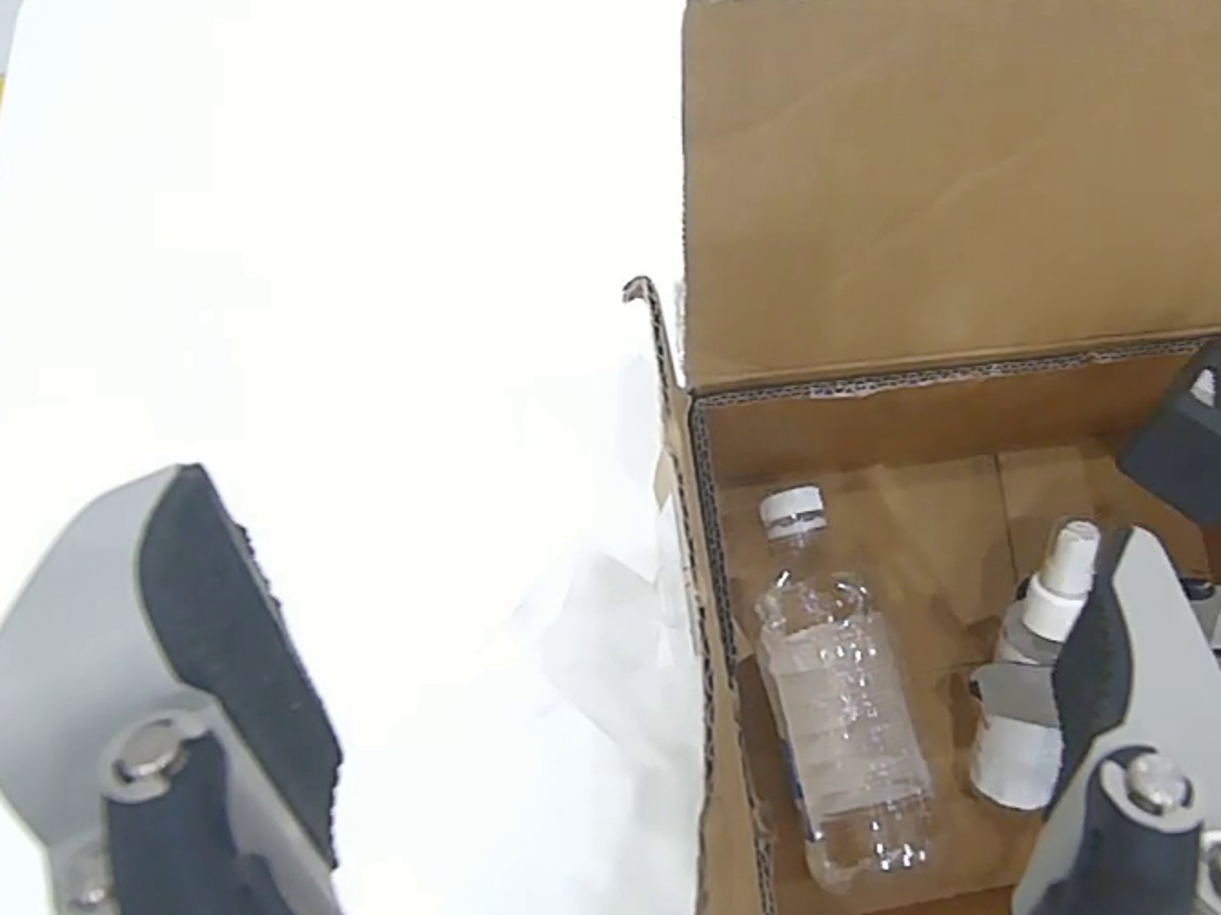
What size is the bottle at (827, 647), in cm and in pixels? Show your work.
Physical size ≈ 17.5 cm
Edge pixels: (789, 490), (882, 872)
Size in pixels = √((882 − 789)² + (872 − 490)²) = 393 px
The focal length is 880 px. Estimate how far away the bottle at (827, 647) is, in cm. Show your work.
Depth = focal length × physical size / size in pixels = 880 × 17.5 / 393 = 39.2 cm
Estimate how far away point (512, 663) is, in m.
0.431
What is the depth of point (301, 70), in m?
0.468
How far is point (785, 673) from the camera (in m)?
0.391
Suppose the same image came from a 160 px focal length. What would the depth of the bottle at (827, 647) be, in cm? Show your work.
Depth = focal length × physical size / size in pixels = 160 × 17.5 / 393 = 7.1 cm
